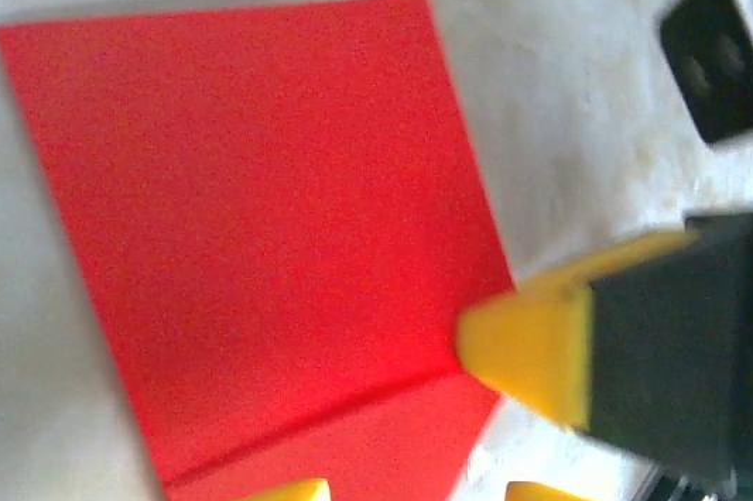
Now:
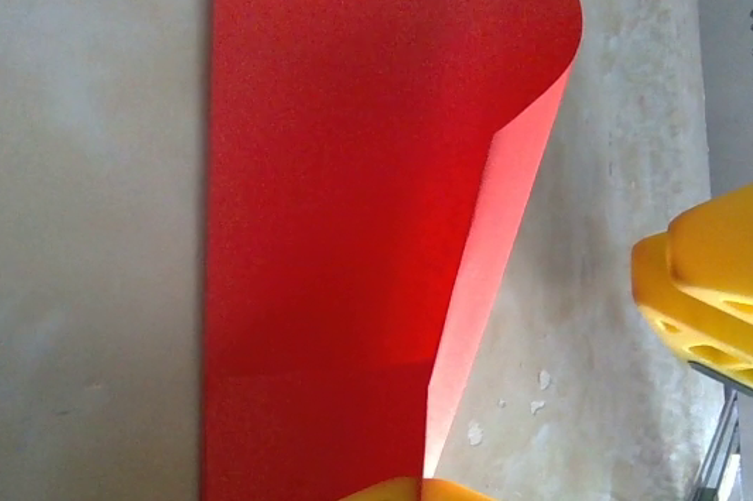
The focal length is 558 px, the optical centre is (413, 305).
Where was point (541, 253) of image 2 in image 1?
[498, 213]
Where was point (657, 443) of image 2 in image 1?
hidden
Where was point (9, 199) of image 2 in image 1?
[73, 341]
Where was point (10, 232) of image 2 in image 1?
[79, 357]
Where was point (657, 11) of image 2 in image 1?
out of view
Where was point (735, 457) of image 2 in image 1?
out of view
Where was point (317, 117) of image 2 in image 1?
[253, 207]
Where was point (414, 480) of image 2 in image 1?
on the gripper
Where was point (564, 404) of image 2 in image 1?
hidden
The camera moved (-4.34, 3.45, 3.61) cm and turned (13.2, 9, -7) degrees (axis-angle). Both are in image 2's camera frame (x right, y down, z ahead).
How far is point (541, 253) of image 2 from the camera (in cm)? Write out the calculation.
In image 1: (498, 213)
Lens distortion: small
With the camera's turn undone = (498, 213) rotated by (-13.2, -9, 7) degrees = (412, 348)
Shift in x = 412 - 541 = -129 px
Pixels from centre = 412 - 413 = -1 px
Depth = (focal length × move right - pixels from centre × move ahead) / shift = (558 × (-4.34) - (-1) × 3.61) / (-129) = (-2421.72 - (-3.61)) / (-129) = -2418.11 / (-129) = 18.7 cm
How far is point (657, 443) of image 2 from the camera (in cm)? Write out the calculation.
In image 1: hidden, so can't triangulate
Depth by eye ≈ 30.7 cm
